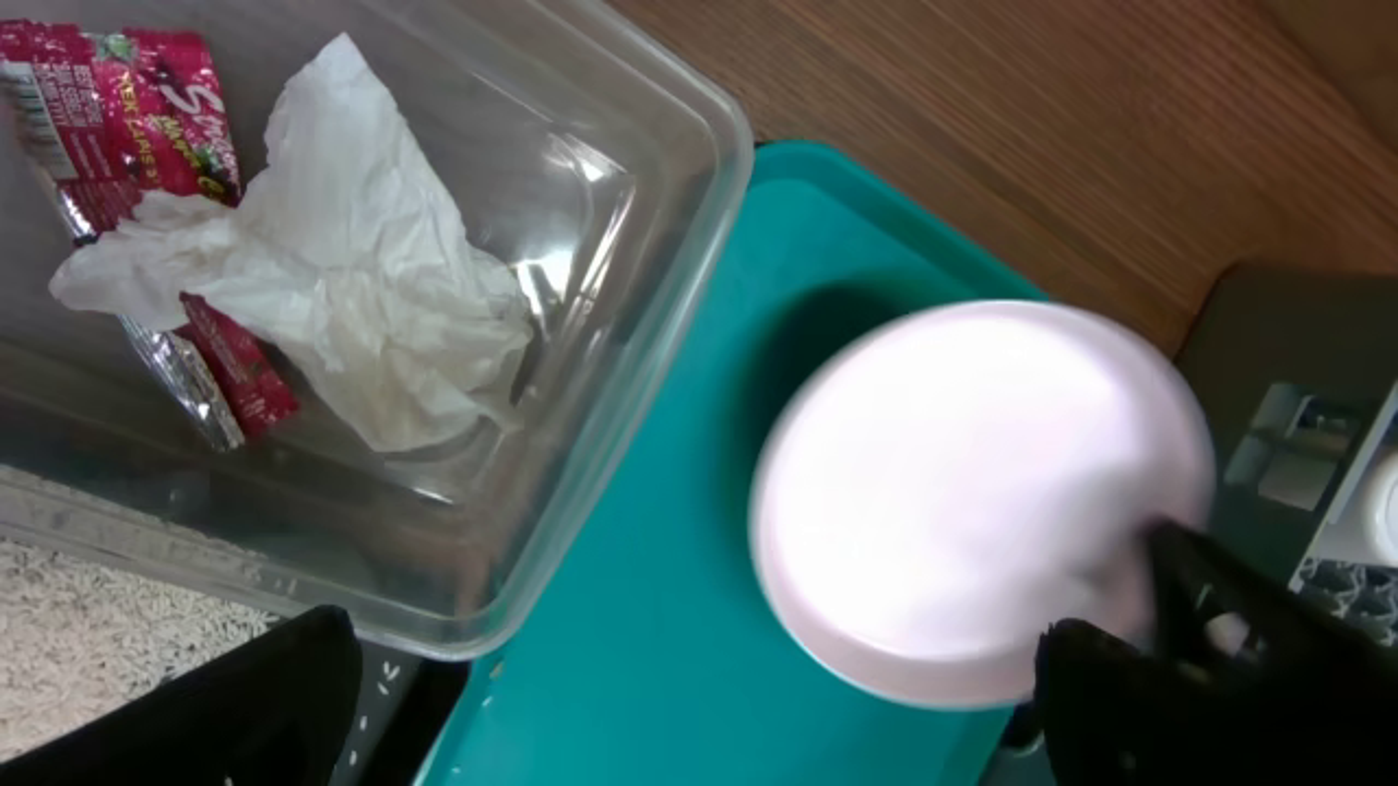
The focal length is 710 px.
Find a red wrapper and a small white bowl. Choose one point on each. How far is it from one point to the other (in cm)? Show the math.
Red wrapper: at (114, 94), depth: about 22.0 cm
Small white bowl: at (988, 444), depth: about 30.8 cm
Gap in the image plane: about 32.9 cm
Depth gap = 30.8 - 22.0 = 8.8 cm
Straight-line distance = sqrt(gap in the image plane^2 + depth gap^2) = sqrt(32.9^2 + 8.8^2) = 34.1 cm
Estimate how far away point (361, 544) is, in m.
0.283
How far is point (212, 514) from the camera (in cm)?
25.9
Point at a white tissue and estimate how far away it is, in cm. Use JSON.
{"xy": [341, 265], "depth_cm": 24.1}
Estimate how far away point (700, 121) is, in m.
0.206
